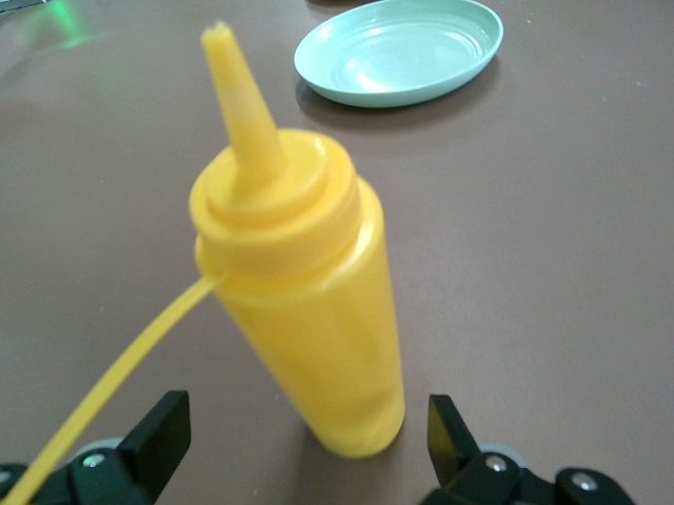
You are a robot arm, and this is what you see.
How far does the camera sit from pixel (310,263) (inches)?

3 inches

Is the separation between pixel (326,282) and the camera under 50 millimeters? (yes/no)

No

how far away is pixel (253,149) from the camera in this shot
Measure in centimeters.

8 centimeters

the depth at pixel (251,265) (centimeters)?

8 centimeters

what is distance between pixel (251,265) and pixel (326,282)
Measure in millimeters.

16 millimeters

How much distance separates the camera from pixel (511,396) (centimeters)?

19 centimeters

